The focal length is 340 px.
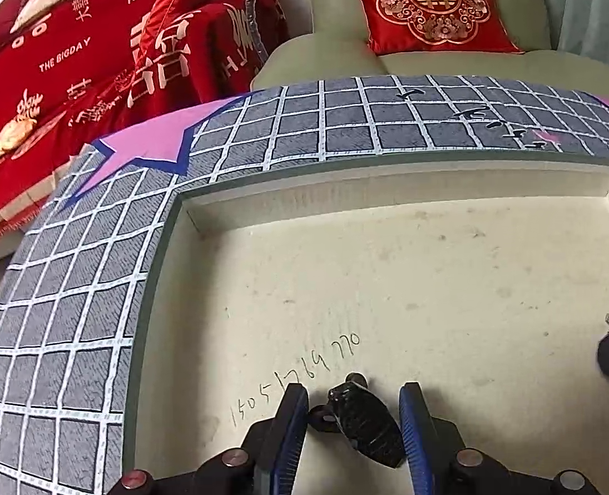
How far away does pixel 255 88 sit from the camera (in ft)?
1.807

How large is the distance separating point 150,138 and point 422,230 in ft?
0.987

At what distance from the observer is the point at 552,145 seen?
22.7 centimetres

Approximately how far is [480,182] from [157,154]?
277 millimetres

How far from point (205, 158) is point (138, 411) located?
21.2 centimetres

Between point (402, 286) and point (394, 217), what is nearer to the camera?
point (402, 286)

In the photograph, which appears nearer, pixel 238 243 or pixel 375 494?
pixel 375 494

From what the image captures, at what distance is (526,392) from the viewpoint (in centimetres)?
11.0

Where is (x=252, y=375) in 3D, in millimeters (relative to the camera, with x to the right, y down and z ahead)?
(-23, 54, 138)

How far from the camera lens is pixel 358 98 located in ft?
1.000

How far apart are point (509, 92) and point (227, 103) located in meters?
0.305

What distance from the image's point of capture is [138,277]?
19.4 cm

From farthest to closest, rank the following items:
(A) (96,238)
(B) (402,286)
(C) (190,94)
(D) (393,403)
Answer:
1. (C) (190,94)
2. (A) (96,238)
3. (B) (402,286)
4. (D) (393,403)

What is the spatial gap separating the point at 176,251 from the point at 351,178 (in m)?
0.099

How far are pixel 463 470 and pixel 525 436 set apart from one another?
2.62 inches

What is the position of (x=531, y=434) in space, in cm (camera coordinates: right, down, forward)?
(8.8, 7.1, 9.8)

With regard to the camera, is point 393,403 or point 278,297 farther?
point 278,297

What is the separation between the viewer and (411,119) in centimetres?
26.4

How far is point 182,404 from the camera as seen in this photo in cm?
13.1

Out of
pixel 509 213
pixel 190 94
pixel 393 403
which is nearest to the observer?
pixel 393 403

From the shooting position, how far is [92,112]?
2.536ft

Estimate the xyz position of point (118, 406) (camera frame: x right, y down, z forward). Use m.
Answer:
(-0.097, 0.074, 0.142)

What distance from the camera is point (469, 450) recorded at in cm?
6.6
